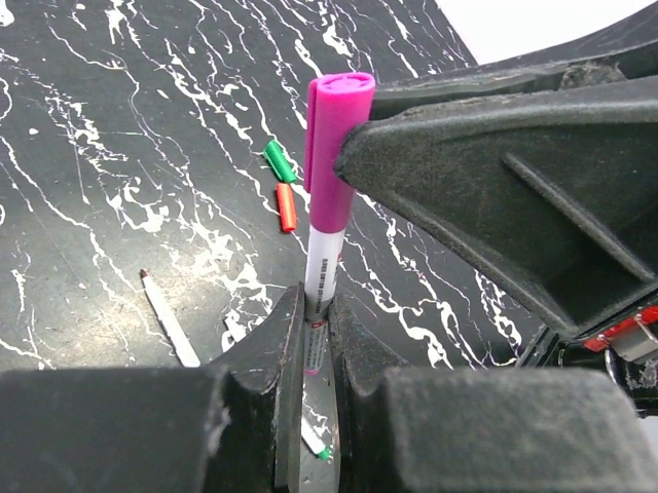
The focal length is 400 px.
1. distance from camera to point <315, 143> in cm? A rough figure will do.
9 cm
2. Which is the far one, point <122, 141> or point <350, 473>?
point <122, 141>
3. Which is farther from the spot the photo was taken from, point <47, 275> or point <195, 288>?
point <195, 288>
